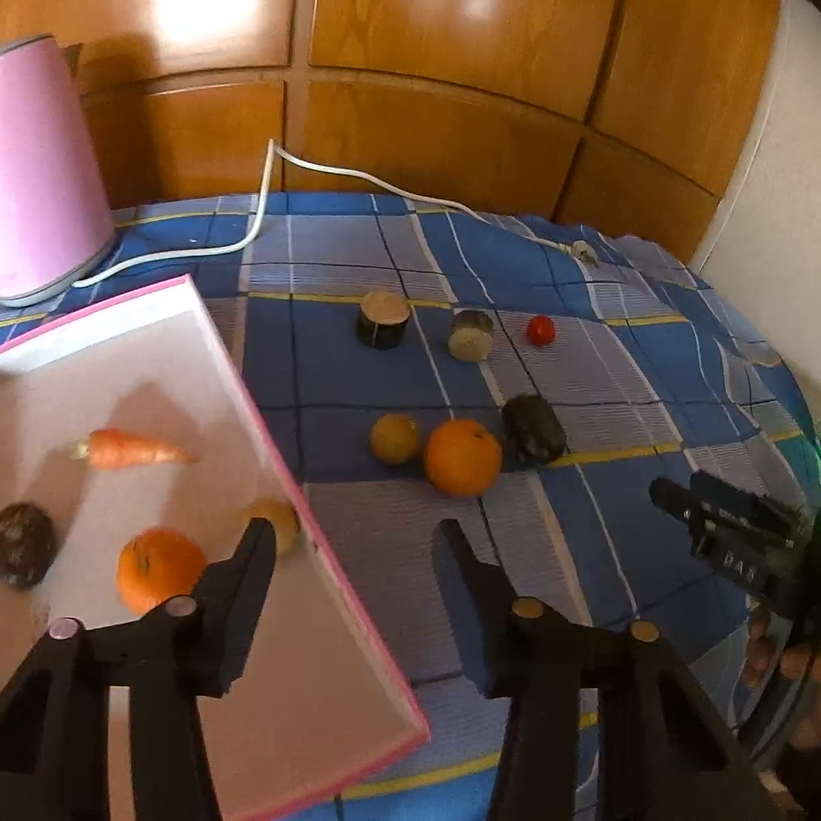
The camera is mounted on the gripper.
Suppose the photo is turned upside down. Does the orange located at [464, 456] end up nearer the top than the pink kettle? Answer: yes
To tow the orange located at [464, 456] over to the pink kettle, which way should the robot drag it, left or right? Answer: left
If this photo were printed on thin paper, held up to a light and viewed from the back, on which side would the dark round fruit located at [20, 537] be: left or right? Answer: right
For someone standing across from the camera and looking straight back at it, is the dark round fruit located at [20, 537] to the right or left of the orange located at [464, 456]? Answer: right
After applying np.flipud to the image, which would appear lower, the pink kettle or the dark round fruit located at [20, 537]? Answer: the pink kettle
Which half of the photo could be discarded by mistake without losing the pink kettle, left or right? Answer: right
